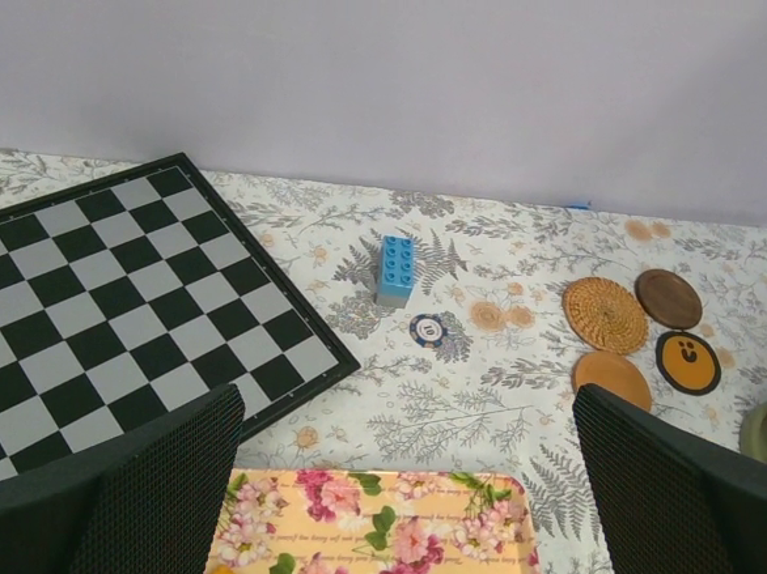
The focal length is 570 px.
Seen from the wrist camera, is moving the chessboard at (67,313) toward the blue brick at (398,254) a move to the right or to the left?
right
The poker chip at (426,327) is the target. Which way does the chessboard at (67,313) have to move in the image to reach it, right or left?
right
